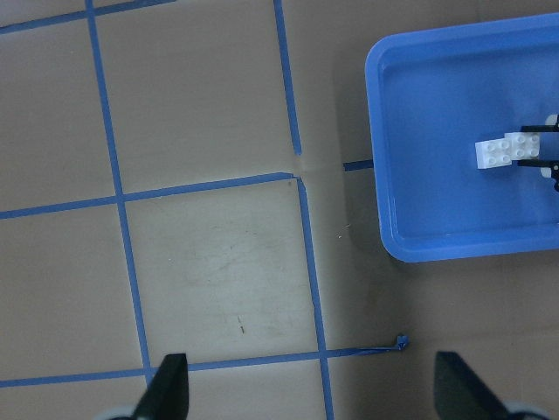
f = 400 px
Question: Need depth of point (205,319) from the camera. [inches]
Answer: Roughly 21.5 inches.

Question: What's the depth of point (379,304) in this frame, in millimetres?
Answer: Its depth is about 525 millimetres.

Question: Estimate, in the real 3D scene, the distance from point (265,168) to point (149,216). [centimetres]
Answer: That's roughly 16.9 centimetres.

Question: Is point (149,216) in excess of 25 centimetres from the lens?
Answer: Yes.

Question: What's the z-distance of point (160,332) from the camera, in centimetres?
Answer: 55.4 centimetres or so.

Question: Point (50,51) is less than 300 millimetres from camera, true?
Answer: No.

